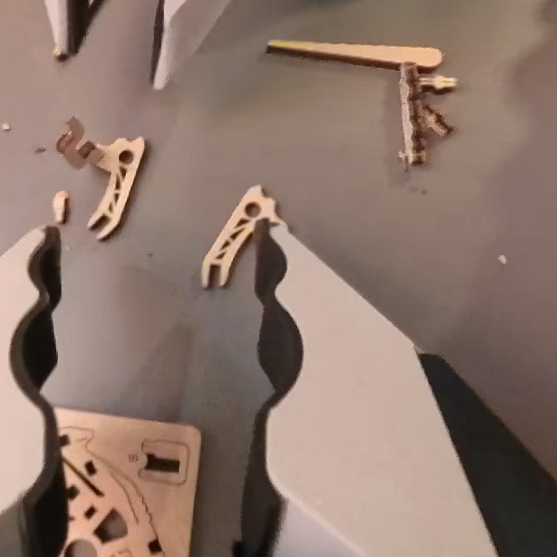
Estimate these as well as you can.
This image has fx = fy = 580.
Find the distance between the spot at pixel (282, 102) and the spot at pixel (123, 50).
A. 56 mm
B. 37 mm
A

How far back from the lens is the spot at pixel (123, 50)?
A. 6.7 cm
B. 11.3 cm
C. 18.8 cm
C

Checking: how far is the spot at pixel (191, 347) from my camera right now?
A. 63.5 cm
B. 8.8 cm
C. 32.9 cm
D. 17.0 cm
D

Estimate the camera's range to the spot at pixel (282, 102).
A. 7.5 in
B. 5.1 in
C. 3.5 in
A

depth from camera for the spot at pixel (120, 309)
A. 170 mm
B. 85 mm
A

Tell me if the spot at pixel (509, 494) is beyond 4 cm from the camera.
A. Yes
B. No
A

